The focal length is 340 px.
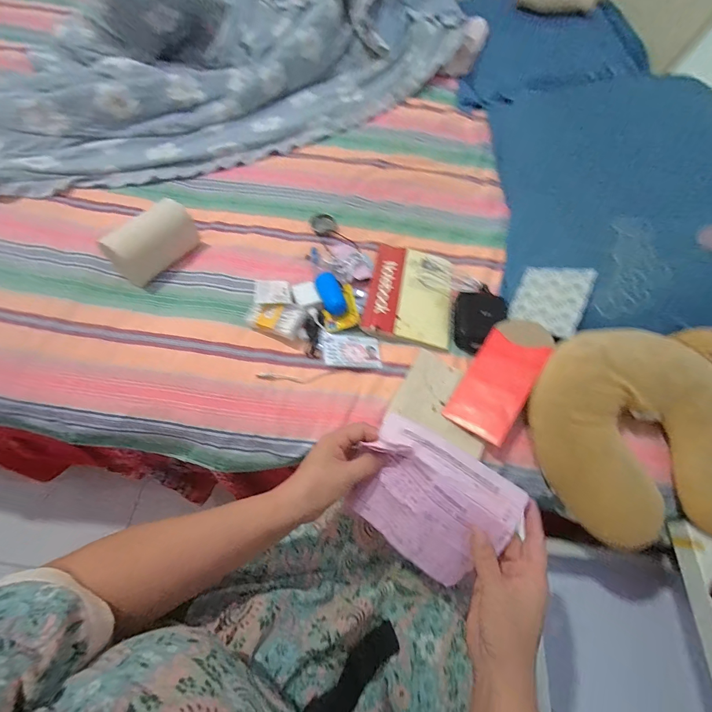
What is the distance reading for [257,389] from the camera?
49.4 cm

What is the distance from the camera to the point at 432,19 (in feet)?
2.941

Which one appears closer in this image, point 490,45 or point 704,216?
point 704,216

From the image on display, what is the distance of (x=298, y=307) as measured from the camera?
20.76 inches

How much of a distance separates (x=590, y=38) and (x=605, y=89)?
17.9 cm

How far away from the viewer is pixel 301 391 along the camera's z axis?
49.4 centimetres

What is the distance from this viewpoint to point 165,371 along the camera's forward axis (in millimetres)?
506

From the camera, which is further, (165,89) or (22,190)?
(165,89)

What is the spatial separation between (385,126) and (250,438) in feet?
2.517

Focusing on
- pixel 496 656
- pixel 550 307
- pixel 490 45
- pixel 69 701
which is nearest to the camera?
pixel 69 701

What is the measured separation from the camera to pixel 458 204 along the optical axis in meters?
0.730

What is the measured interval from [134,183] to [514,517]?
83.8cm

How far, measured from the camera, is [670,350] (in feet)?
1.606

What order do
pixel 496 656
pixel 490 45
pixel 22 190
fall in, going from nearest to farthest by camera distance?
pixel 496 656 < pixel 22 190 < pixel 490 45

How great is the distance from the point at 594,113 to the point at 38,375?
1182mm

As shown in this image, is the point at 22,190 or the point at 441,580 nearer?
the point at 441,580

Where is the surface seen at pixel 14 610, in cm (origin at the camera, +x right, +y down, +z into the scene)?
(-23.2, 17.3, 23.3)

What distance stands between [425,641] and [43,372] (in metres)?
0.628

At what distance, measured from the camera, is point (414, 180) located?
0.748 metres

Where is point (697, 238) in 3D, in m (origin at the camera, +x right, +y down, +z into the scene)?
(0.502, -0.173, 0.505)

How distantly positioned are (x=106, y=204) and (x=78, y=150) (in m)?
0.122

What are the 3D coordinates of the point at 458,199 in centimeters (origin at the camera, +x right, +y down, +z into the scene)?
(21.8, -33.3, 73.4)

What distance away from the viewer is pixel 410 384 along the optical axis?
505 millimetres
